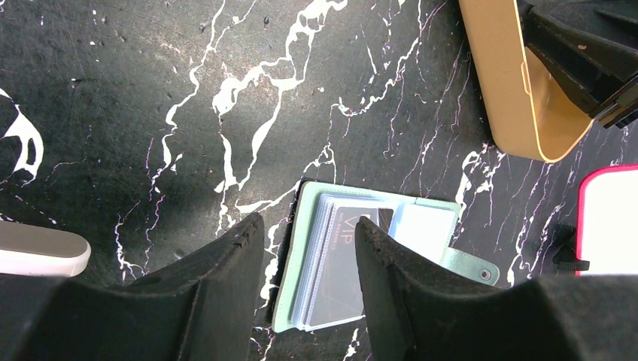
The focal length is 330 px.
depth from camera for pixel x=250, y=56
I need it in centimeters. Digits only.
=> 17.1
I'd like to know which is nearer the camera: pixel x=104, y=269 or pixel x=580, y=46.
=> pixel x=104, y=269
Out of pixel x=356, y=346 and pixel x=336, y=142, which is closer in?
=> pixel x=336, y=142
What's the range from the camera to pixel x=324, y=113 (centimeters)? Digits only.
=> 20.1
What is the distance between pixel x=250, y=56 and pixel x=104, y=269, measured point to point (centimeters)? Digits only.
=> 13.2
